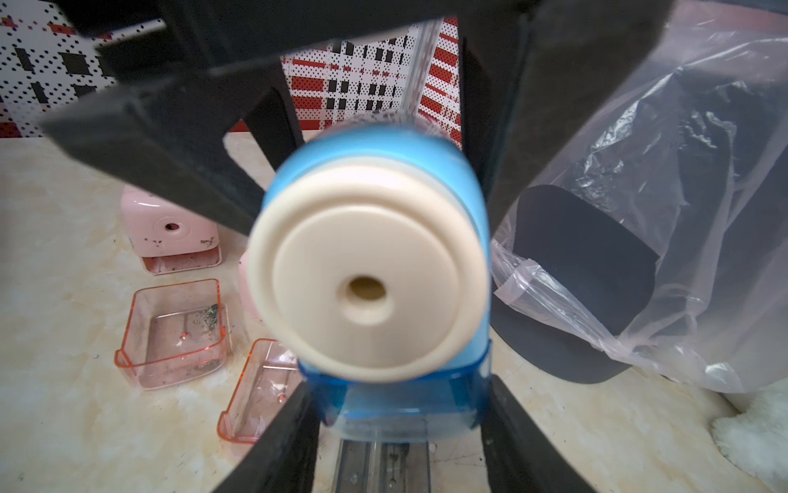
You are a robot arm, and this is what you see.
how much do we translate the arm in the plane perpendicular to the gripper's axis to target the blue sharpener at pixel column 370, row 277
(Unit: millimetres) Roughly is fine.
6 mm left, 56 mm up
The blue sharpener at pixel column 370, row 277 — depth? (Unit: millimetres) Roughly is fine.
Approximately 57 mm
